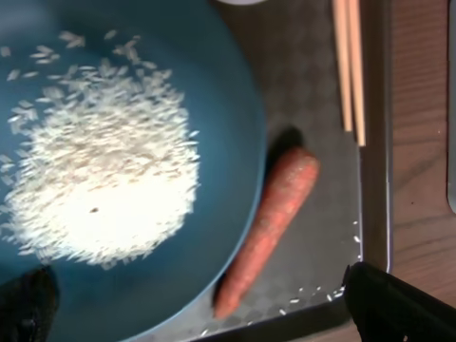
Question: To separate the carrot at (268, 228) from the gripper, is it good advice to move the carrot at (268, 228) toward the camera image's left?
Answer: no

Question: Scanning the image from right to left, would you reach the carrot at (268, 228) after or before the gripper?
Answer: before

